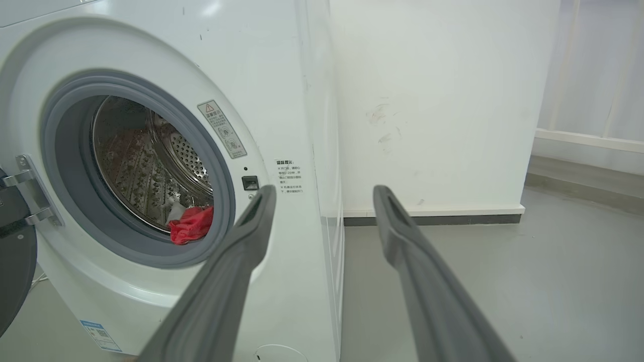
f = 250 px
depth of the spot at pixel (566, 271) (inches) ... 28.3
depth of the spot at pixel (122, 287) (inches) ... 19.1
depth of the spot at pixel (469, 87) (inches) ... 31.0
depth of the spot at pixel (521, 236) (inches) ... 34.9
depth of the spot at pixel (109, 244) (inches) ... 17.8
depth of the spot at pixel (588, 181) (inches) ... 42.7
